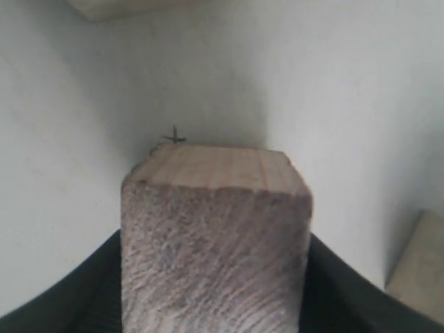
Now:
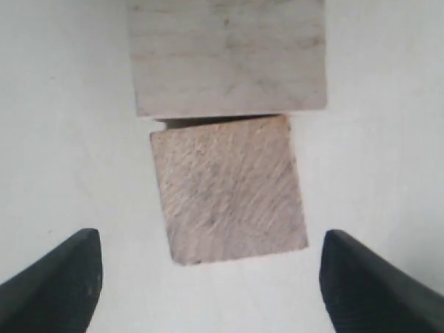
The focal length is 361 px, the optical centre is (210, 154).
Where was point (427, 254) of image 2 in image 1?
[441, 124]
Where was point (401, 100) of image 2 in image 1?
out of view
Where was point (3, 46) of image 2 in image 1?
out of view
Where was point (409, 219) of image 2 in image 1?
[416, 87]
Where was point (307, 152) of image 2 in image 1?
[289, 28]
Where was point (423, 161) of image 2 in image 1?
[423, 15]
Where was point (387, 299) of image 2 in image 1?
on the gripper
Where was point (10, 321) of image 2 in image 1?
on the gripper
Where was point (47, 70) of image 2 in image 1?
out of view
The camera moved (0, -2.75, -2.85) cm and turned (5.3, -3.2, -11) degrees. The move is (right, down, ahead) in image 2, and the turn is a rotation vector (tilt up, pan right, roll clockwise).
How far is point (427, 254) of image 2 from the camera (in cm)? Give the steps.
In image 1: (441, 124)
Lens distortion: small
With the camera's turn undone = (441, 124) rotated by (-5.3, 3.2, 11) degrees = (469, 205)
Disparity in y = 205 − 254 = -49 px
Pixels from centre = 205 − 154 = 51 px
Depth = (focal length × move down − pixels from centre × move ahead) ÷ disparity = (361 × (-2.75) − 51 × (-2.85)) ÷ (-49) = (-992.75 − (-145.35)) ÷ (-49) = -847.4 ÷ (-49) = 17.3 cm
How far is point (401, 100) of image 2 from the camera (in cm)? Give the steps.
In image 1: out of view, so can't triangulate
Depth by eye ≈ 16.9 cm
